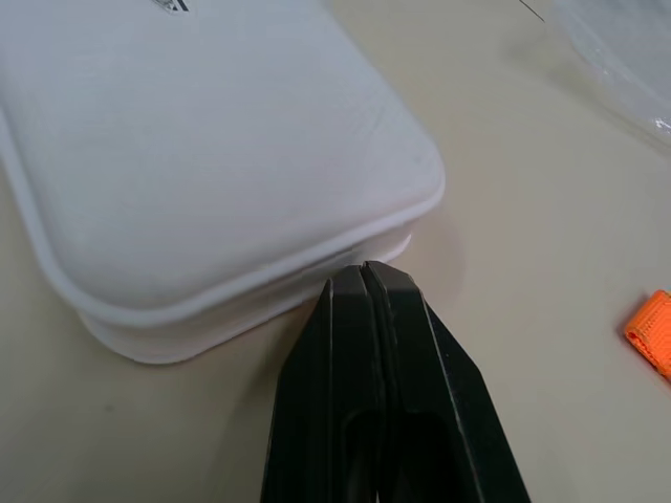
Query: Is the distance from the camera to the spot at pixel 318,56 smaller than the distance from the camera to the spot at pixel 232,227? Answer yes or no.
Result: No
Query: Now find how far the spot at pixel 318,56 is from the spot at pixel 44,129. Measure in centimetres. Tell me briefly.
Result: Close to 6.3 centimeters.
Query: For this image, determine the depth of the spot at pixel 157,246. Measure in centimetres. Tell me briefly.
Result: It's about 7.1 centimeters away.
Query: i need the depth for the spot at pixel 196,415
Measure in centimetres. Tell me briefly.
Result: Maybe 8.6 centimeters.
